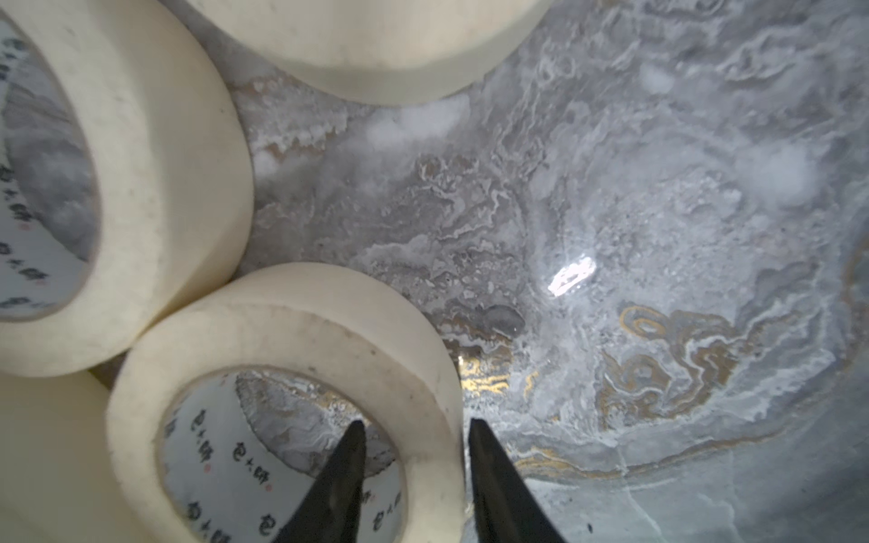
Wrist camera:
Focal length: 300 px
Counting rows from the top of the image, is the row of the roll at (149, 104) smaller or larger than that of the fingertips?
The row number is smaller for the roll at (149, 104).
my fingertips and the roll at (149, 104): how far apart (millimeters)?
The fingertips are 110 millimeters from the roll at (149, 104).
